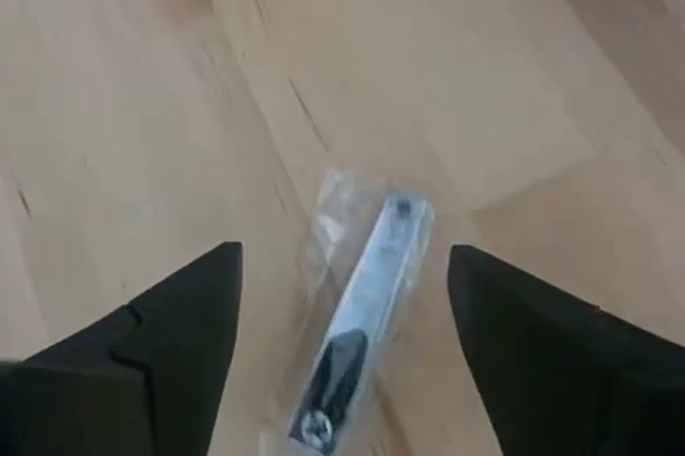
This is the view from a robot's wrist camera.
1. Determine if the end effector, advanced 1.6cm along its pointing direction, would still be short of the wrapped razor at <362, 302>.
yes
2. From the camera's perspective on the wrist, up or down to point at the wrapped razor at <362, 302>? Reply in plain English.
Seen from the hand camera, aiming at the wrapped razor at <362, 302> calls for a shift down.
